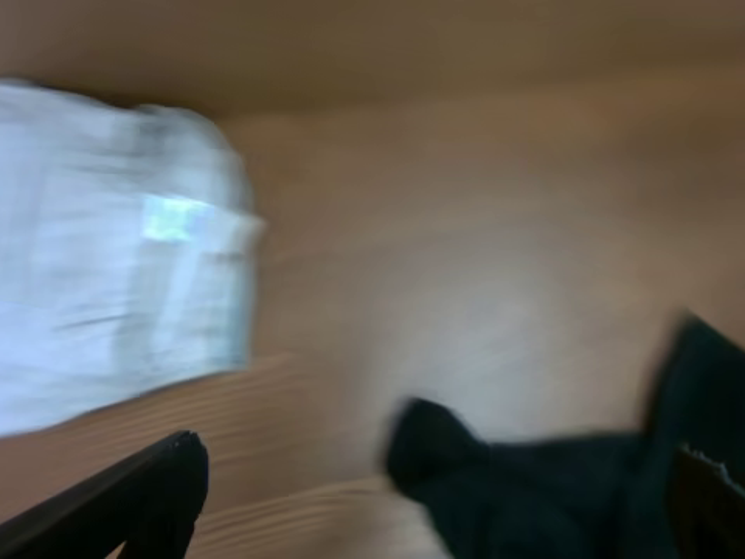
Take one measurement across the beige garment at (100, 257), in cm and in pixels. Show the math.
Physical span ≈ 23.7 cm
Edges: (100, 103), (100, 407)
Span in the image = 407 - 103 = 304 px
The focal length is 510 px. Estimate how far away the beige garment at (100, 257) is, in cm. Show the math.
Distance from the camera = focal length * physical span / span in the image = 510 * 23.7 / 304 = 39.8 cm
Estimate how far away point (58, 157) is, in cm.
39.1
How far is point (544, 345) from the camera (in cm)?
49.1
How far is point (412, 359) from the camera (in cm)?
47.5
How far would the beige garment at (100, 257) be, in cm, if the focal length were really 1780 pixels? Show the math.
Distance from the camera = focal length * physical span / span in the image = 1780 * 23.7 / 304 = 138.8 cm
